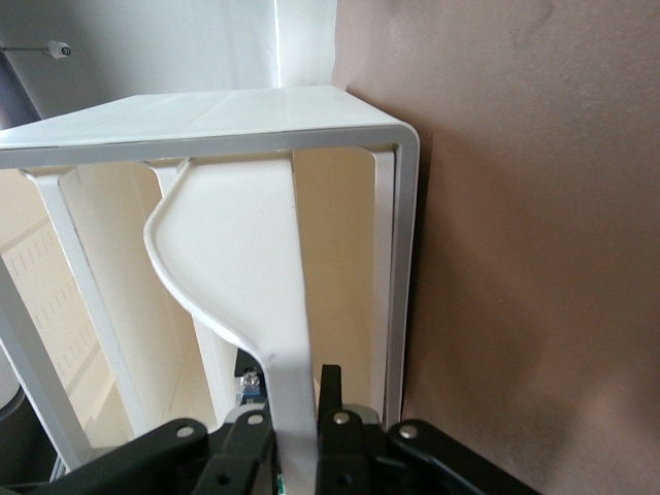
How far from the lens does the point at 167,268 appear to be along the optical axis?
13.4cm

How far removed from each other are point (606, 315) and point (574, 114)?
0.062 metres

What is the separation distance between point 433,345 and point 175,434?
190mm

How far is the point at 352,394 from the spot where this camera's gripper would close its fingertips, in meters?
0.238

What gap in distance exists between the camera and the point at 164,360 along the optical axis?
372 millimetres

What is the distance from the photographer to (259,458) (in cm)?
9.5

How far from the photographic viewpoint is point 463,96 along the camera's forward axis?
0.198 metres

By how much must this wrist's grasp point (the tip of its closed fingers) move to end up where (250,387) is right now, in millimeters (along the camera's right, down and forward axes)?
(-26, -3, 10)

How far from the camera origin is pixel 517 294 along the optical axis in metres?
0.160

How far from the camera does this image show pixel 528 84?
0.477 ft

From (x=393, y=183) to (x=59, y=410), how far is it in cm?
30.6

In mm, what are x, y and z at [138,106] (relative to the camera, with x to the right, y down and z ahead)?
(-196, -146, 400)

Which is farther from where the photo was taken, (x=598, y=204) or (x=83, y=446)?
(x=83, y=446)

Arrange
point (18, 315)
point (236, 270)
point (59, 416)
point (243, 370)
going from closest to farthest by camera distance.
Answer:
point (236, 270) < point (243, 370) < point (18, 315) < point (59, 416)

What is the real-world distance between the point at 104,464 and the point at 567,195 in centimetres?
15.3

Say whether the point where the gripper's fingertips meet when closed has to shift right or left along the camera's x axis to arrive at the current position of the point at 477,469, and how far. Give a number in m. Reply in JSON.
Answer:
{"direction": "right", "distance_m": 0.045}

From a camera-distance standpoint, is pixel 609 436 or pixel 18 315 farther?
pixel 18 315

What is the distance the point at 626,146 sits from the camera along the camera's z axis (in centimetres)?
10.5

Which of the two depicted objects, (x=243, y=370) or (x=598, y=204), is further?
(x=243, y=370)

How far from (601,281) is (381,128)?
0.514ft

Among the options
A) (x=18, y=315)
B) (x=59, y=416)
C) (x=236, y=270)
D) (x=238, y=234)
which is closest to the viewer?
(x=236, y=270)

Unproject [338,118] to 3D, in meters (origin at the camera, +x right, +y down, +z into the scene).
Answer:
(0.004, -0.089, 0.266)

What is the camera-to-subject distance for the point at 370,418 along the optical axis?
16.1 cm

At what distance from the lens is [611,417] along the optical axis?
0.378 feet

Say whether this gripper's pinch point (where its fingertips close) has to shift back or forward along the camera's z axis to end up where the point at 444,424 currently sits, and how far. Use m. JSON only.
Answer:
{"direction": "forward", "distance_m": 0.085}

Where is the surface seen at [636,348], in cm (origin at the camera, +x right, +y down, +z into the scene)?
(8.1, 2.6, 10.5)

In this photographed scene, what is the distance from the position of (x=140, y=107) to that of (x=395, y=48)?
9.84 inches
